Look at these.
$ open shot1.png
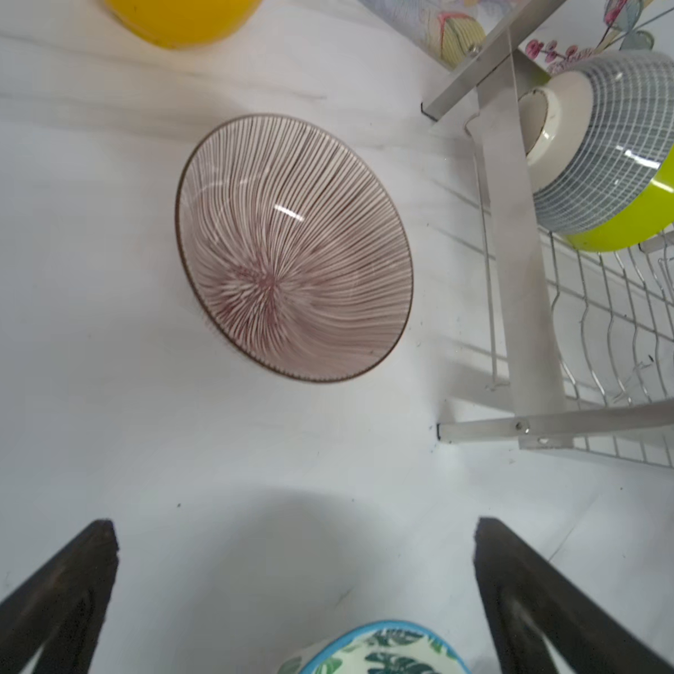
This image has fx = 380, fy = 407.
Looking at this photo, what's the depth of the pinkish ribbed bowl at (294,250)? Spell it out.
Twenty-one centimetres.
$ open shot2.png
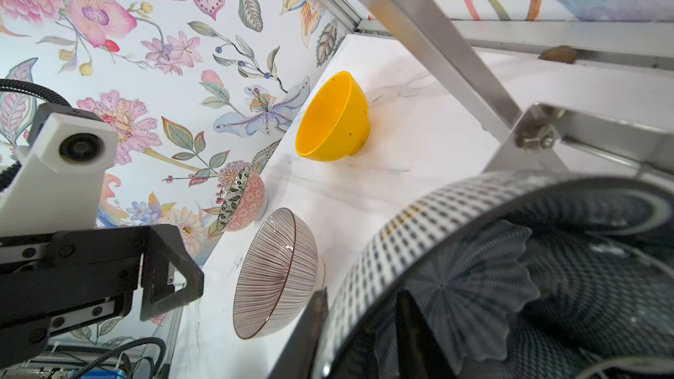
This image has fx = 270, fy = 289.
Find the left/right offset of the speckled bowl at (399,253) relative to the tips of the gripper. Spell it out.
Right: one centimetre.
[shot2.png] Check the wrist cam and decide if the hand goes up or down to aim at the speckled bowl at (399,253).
Up.
